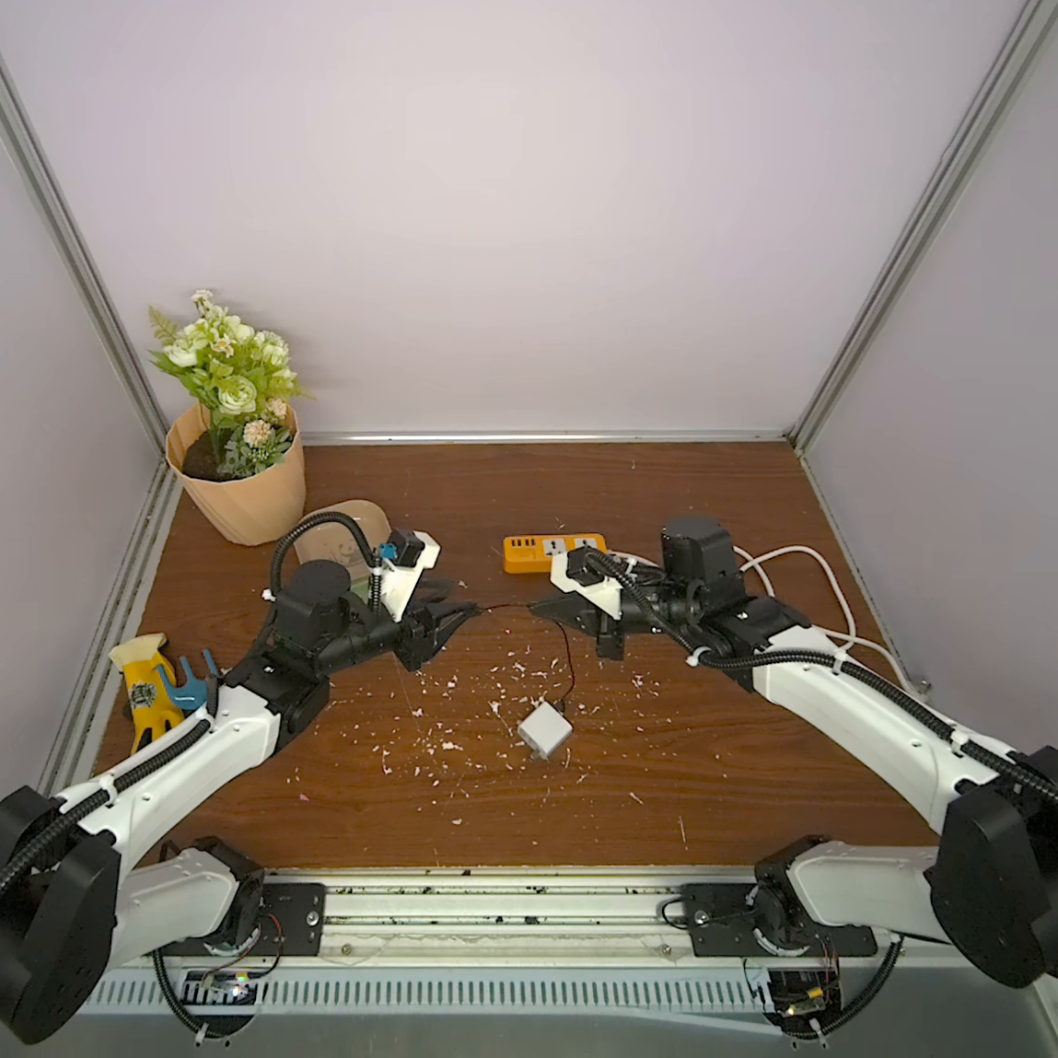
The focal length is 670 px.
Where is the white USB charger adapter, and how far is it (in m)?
(545, 730), 0.866 m
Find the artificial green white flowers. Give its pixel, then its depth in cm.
(244, 381), 92.7 cm
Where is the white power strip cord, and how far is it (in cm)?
(750, 564), 104.8 cm
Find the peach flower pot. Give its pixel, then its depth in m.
(266, 508), 0.988 m
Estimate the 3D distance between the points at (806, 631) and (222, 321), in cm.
81.1
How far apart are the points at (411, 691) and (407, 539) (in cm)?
34.3
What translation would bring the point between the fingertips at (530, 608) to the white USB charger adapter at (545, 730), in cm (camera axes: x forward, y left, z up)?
9.6, -3.1, -17.5
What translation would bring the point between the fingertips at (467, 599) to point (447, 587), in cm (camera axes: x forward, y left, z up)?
0.3, 2.2, 1.3
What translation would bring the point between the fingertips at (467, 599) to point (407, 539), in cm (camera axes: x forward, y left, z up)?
-10.1, 6.4, 7.7
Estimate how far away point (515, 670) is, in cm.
94.3
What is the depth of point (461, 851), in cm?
80.0
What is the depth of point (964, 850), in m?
0.420
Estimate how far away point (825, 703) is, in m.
0.528
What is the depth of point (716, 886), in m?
0.766
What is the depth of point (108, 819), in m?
0.447
